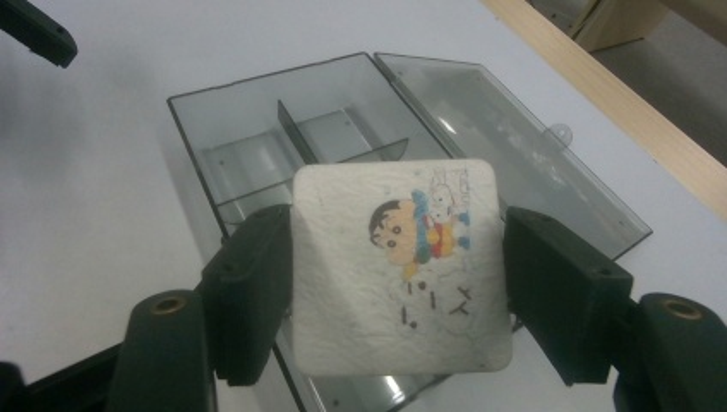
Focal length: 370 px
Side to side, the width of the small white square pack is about 50 mm.
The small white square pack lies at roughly 88 mm from the camera.
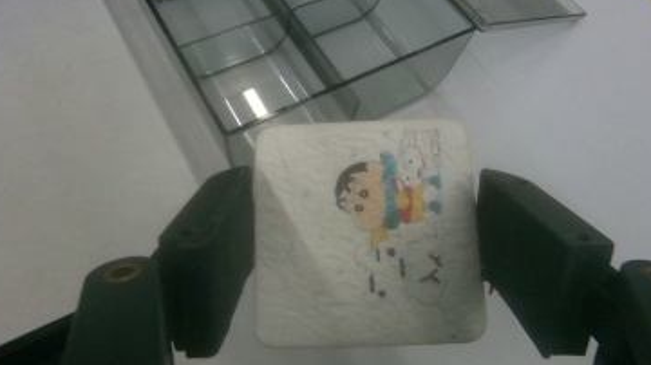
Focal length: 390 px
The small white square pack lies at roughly 87 mm from the camera.
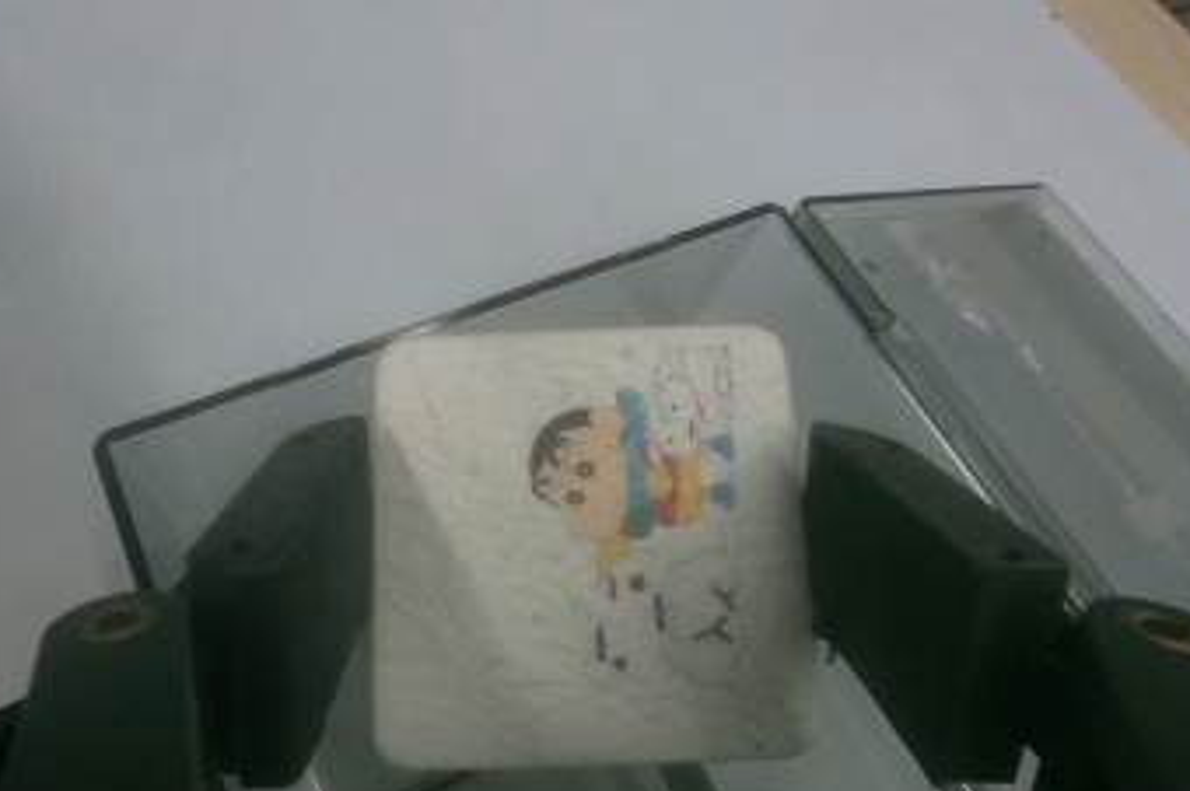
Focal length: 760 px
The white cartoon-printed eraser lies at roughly 88 mm from the camera.
